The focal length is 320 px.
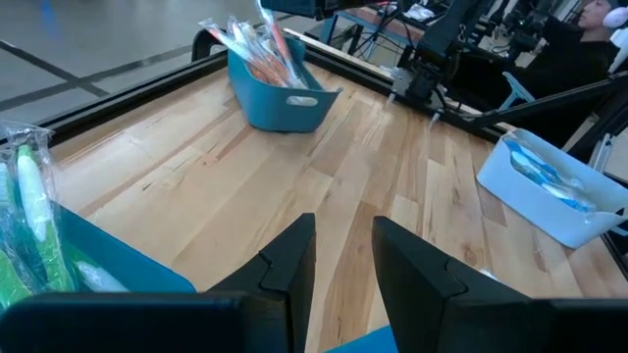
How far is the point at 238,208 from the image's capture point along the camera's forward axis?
0.348 metres

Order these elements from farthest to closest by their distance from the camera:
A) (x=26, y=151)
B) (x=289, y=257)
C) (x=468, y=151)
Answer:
1. (x=468, y=151)
2. (x=26, y=151)
3. (x=289, y=257)

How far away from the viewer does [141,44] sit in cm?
252.8

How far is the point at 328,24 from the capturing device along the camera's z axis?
5.592ft

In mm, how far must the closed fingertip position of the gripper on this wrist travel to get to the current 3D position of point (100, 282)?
199

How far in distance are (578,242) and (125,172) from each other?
24.52 inches

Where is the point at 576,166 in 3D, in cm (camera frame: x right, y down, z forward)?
(45.4, -2.2, 54.7)

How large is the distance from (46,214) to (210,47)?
0.500m

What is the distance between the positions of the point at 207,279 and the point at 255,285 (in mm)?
240

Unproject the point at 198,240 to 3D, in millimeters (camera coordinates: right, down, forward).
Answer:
(-112, 59, 302)

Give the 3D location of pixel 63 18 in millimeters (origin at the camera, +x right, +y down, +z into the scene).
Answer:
(-1970, -1256, 2453)

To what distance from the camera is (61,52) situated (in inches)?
82.61

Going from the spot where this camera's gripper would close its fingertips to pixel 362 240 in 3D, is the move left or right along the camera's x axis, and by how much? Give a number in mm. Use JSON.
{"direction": "right", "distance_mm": 44}

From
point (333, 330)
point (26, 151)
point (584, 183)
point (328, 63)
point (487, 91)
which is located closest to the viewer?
point (26, 151)

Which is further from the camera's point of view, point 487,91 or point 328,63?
point 487,91

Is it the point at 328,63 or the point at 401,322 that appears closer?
the point at 401,322

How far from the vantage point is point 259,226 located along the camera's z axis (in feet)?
1.107

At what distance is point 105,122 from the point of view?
38.5 centimetres

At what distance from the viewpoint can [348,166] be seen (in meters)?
0.474

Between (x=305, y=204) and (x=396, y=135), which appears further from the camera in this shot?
(x=396, y=135)

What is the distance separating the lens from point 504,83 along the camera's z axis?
6.298ft

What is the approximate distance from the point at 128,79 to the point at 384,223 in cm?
245.0

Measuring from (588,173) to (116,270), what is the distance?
2.265ft

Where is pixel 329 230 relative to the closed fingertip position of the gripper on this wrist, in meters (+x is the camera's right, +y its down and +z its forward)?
(0.005, 0.040, 0.253)

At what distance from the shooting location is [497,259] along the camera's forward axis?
0.413 m

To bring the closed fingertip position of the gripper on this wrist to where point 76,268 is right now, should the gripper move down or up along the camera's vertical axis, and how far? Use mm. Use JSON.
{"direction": "down", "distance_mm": 42}

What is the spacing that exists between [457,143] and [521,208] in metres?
0.197
